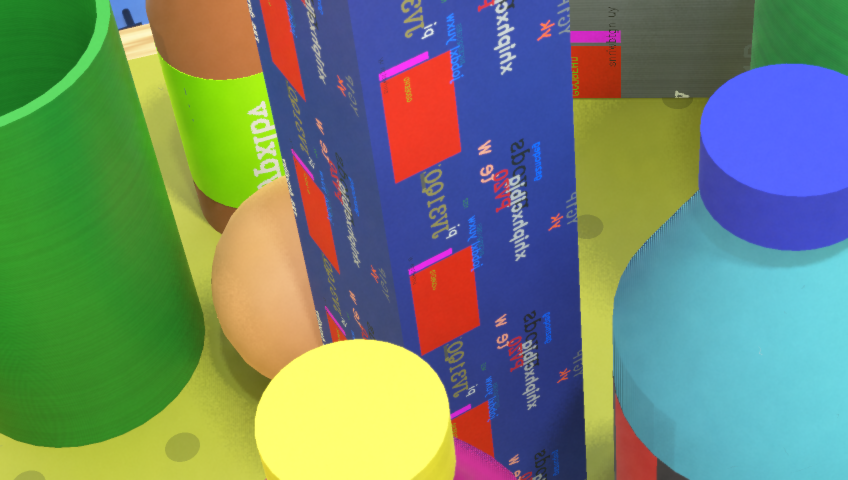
Q1. So how far away from us is the spot at (384, 441) in this picture, in cm? Roughly is fine.
A1. Looks like 26 cm.

Q2. Do you think the spot at (54, 460) or the spot at (456, 431) is closer to the camera?
A2. The spot at (456, 431) is in front.

Q3. Determine the distance from the spot at (384, 441) to the spot at (353, 347). [cm] Roughly is fine.
A3. It comes to 2 cm.

